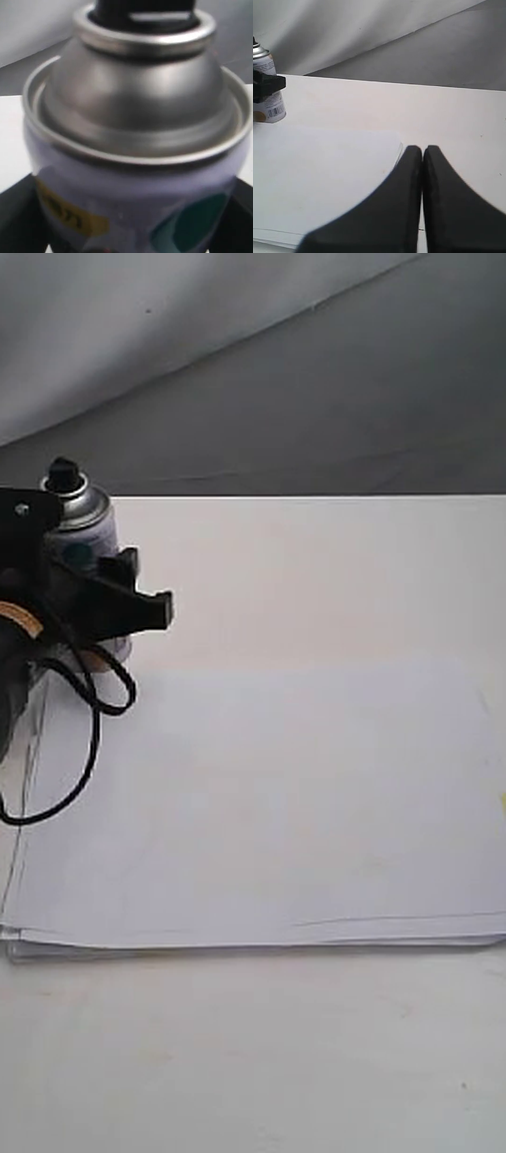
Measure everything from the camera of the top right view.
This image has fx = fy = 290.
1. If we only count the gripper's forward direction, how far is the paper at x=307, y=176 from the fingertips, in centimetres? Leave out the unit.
25.1
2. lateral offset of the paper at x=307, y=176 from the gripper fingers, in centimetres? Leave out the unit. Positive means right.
-15.6
